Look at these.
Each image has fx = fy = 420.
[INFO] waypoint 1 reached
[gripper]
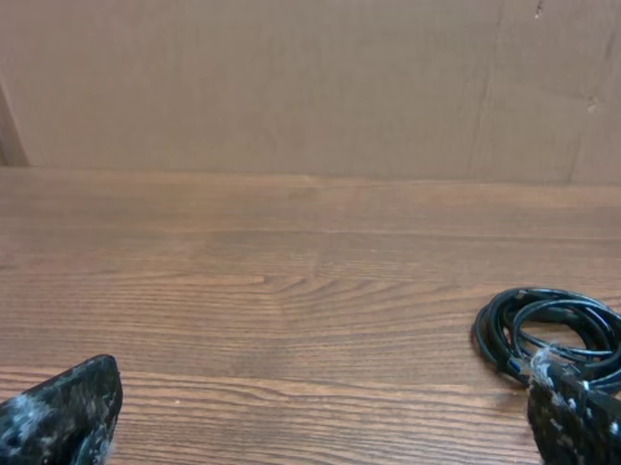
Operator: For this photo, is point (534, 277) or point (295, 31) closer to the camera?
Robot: point (534, 277)
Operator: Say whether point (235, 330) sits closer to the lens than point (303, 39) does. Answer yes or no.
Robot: yes
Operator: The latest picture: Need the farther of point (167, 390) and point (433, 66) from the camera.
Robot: point (433, 66)
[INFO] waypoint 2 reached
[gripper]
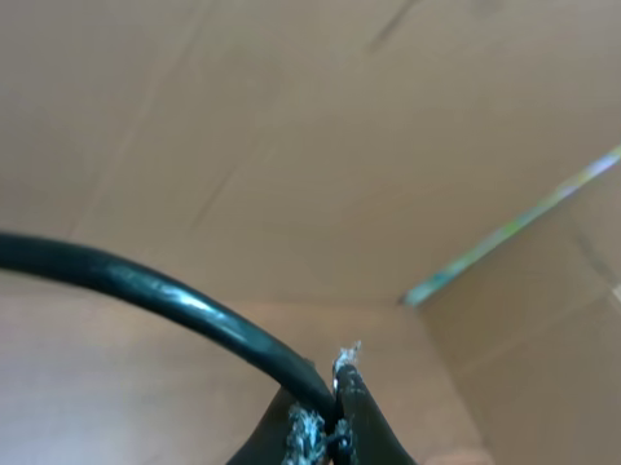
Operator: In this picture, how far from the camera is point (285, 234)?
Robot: approx. 70.7 cm
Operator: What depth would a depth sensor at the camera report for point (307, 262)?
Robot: approx. 80.8 cm
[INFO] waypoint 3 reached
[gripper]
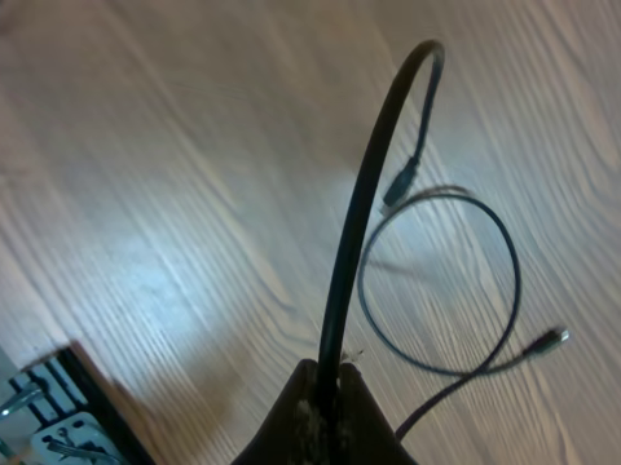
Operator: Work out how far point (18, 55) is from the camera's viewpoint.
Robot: approx. 33.3 cm
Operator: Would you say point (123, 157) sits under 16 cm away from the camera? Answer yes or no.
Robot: no
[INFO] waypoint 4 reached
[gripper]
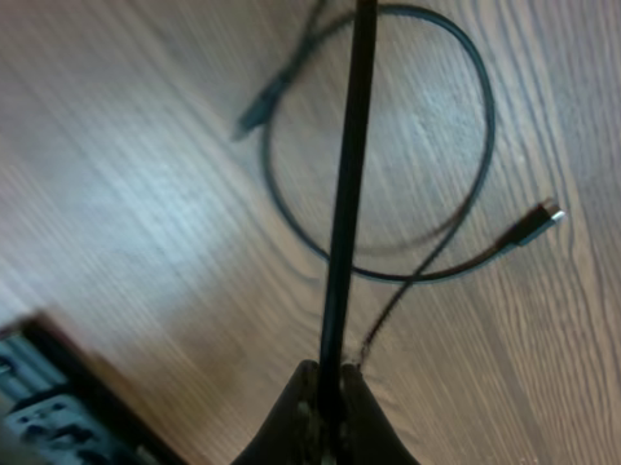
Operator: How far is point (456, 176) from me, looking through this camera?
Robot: approx. 23.6 cm
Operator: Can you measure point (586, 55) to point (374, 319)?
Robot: approx. 19.7 cm
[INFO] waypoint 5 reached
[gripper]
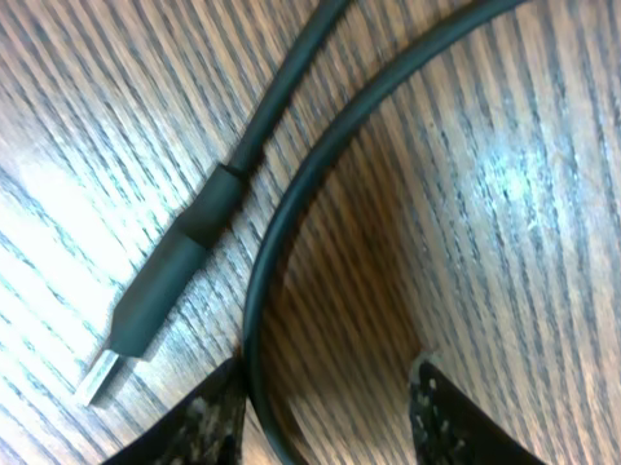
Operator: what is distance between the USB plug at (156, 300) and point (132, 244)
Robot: approx. 1.3 cm
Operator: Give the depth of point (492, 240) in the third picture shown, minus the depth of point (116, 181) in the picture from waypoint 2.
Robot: -16.7 cm
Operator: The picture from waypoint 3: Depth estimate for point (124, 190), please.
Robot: approx. 35.2 cm
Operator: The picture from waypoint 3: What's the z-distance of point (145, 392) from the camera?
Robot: approx. 39.9 cm
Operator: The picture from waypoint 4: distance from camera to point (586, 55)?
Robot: approx. 20.0 cm
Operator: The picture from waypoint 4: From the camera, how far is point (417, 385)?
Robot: approx. 31.6 cm
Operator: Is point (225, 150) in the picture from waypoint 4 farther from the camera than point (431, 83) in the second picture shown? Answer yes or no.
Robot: no
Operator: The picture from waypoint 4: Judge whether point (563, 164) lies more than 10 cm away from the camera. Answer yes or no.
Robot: yes
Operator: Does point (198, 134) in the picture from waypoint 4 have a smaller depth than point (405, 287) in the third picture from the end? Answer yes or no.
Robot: yes
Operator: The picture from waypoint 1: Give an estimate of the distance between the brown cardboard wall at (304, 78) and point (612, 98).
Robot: approx. 40.9 cm
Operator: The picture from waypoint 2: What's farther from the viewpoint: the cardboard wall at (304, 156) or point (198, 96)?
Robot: the cardboard wall at (304, 156)
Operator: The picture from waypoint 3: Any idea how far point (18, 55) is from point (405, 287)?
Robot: approx. 35.7 cm
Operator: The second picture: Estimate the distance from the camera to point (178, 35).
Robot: approx. 39.2 cm
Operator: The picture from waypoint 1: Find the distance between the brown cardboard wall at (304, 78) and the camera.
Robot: approx. 56.0 cm
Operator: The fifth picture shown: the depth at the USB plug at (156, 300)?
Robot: approx. 8.8 cm
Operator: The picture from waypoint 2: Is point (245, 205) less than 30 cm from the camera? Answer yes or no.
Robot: no
